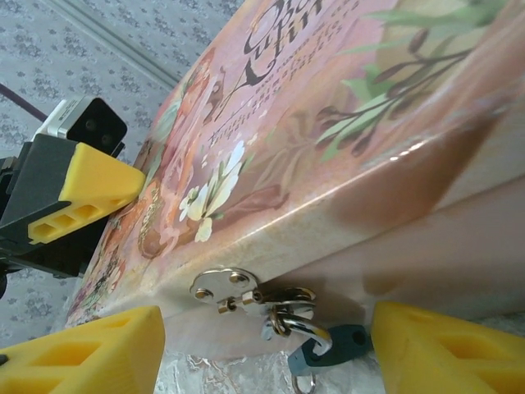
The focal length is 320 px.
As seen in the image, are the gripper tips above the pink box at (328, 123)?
No.

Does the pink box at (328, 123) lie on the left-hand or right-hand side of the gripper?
Going by the photo, right.

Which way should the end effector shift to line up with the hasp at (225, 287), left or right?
Left, no doubt.

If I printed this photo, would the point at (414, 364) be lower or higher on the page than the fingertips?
The point at (414, 364) is lower in the photo.

